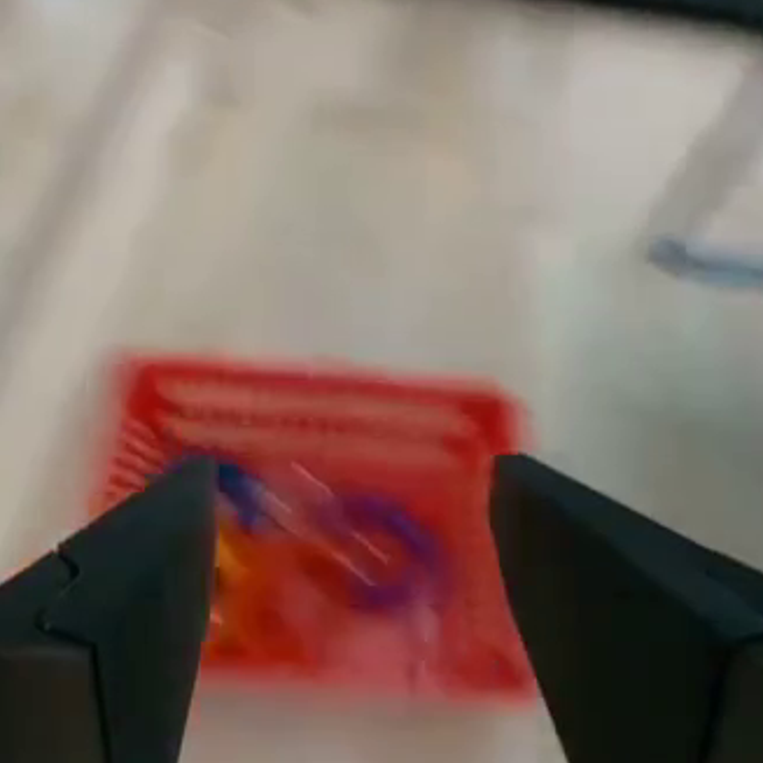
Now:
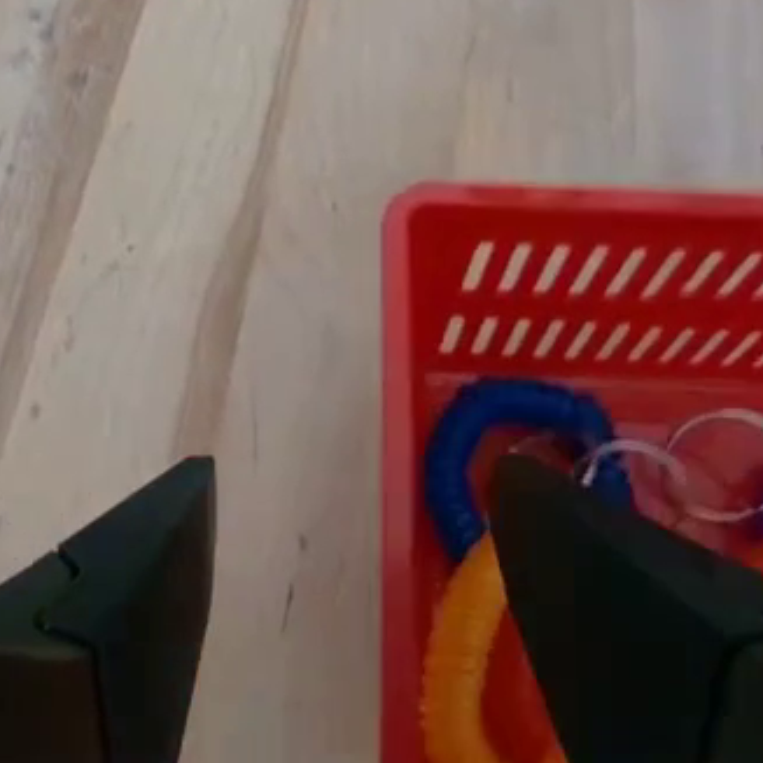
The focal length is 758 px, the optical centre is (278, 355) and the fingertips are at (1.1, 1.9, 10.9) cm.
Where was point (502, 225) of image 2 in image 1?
[189, 376]
